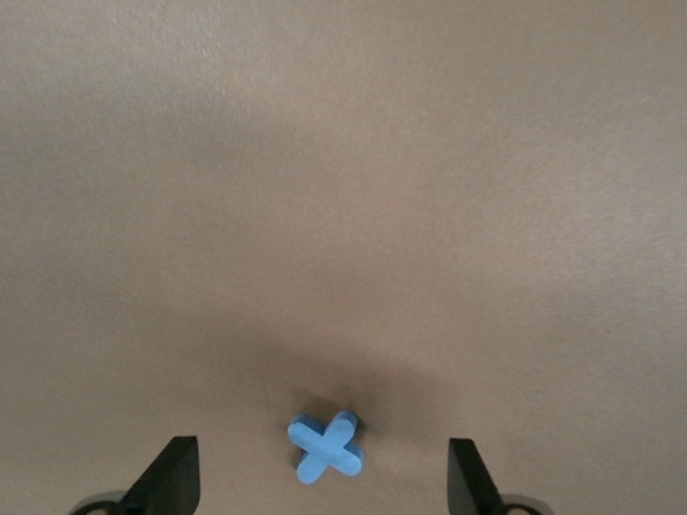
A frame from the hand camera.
30cm — is the spot at (x=646, y=34) closer than that to the camera? Write 1 for yes and 0 for no. -> 1
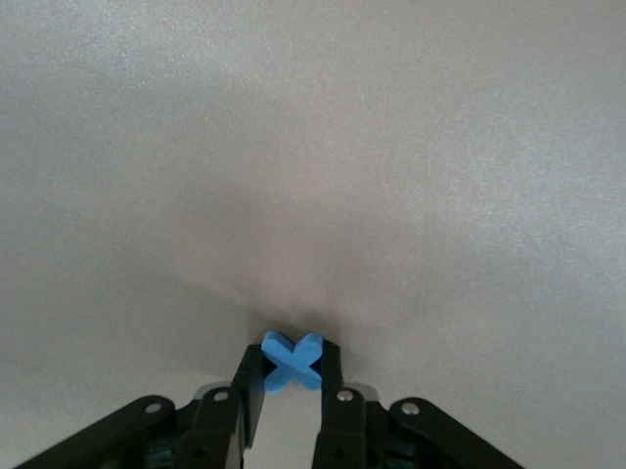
30cm — is the spot at (x=327, y=290) closer than that to the camera? Write 1 for yes and 0 for no. -> 1
